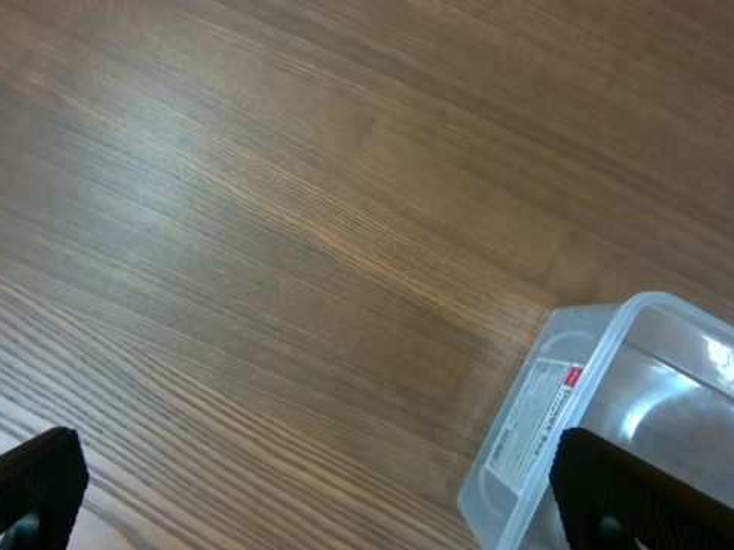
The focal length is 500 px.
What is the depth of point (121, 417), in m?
0.340
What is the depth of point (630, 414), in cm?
35.7
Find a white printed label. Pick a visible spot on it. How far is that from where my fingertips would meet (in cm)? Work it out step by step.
Where the fingertips would meet: at (318, 452), depth ≈ 9.5 cm
White printed label: at (552, 379), depth ≈ 30.6 cm
Forward = object depth − fingertip depth = 30.6 − 9.5 = 21.1 cm
Right of the fingertips ≈ 14.3 cm
Down from the fingertips ≈ 3.0 cm
Distance = √(forward² + right² + down²) = √(21.1² + 14.3² + 3.0²) = 25.7 cm
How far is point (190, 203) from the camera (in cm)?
34.8
